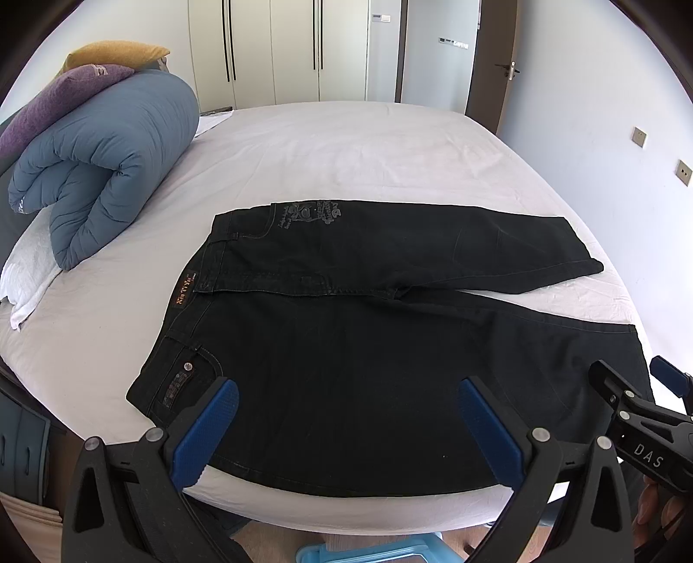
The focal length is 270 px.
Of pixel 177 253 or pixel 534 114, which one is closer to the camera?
pixel 177 253

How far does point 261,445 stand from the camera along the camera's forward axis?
0.21 m

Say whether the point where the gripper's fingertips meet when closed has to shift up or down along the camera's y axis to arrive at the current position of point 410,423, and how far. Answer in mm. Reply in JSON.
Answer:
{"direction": "down", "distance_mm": 83}

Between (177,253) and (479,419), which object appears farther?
(177,253)

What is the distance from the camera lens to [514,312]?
1.011 feet

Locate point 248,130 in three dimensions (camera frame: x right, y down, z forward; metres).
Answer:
(-0.419, -0.719, 0.906)

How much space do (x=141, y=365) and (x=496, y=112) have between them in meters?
2.68

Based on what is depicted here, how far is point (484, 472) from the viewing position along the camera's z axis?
19.2 centimetres

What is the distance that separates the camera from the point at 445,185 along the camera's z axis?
54.4 centimetres

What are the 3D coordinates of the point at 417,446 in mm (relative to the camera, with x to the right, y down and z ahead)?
(65, 137, 213)

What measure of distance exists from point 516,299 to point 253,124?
4.059 feet

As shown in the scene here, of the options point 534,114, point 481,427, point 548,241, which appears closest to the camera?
point 481,427

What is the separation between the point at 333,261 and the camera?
343 mm

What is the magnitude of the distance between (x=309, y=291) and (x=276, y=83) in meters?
2.68

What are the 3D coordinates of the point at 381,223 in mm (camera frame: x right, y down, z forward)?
(52, -116, 393)

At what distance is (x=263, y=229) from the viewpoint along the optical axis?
14.84 inches

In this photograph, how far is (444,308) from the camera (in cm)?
30.6

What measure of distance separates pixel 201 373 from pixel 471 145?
3.332 ft

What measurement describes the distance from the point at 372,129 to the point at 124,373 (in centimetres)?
101.8

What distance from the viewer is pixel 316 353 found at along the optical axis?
0.27 metres

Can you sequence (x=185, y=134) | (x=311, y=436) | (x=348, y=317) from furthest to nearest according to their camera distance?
1. (x=185, y=134)
2. (x=348, y=317)
3. (x=311, y=436)

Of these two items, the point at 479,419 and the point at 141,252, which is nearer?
the point at 479,419

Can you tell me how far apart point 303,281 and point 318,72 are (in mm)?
2558

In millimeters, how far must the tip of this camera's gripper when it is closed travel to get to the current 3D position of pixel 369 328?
162

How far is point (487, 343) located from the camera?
11.01 inches

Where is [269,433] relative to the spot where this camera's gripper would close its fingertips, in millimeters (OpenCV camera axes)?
(-72, 91, 87)

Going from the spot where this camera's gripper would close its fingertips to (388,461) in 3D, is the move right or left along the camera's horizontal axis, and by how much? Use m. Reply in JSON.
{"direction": "right", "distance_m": 0.037}
